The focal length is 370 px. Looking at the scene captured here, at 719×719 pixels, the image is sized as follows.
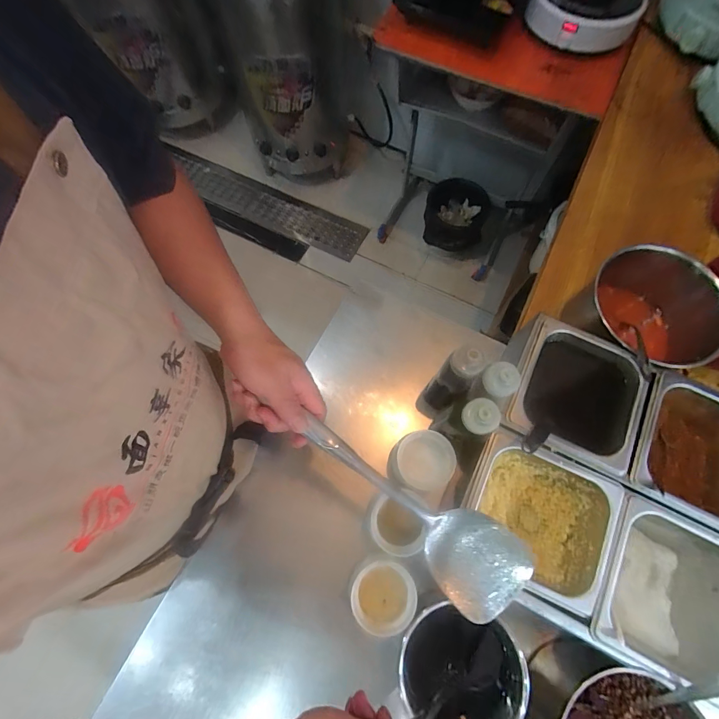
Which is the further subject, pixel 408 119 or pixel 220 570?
pixel 408 119

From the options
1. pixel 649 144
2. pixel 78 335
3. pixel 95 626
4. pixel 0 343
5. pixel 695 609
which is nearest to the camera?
pixel 0 343

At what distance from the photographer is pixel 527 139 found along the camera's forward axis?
3.494ft

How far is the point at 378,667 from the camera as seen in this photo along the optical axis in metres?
0.487

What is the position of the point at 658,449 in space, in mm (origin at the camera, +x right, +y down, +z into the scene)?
(461, 138, 565)

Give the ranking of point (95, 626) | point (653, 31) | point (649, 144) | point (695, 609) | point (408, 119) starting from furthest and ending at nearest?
point (408, 119)
point (95, 626)
point (653, 31)
point (649, 144)
point (695, 609)

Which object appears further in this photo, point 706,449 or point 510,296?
point 510,296

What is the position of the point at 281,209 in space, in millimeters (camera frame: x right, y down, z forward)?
(-376, -727, 1777)

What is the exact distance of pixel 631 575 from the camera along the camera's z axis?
0.511 meters

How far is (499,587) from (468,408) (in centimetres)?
18.4

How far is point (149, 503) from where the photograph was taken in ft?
0.982

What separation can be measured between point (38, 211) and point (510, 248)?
1.813 m

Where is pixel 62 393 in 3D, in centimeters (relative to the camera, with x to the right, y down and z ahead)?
(-16.9, 1.9, 20.8)

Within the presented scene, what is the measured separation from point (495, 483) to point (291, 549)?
314mm

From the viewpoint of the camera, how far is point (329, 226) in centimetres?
173.8

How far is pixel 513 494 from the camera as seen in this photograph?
522mm

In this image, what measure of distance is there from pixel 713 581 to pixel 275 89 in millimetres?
1693

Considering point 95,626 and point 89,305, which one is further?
point 95,626

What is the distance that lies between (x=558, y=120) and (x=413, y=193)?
98.4 centimetres

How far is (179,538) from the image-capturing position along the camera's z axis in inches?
16.14

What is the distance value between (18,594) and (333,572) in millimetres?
403

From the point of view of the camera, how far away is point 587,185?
757 mm

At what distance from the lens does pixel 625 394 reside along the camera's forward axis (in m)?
0.519
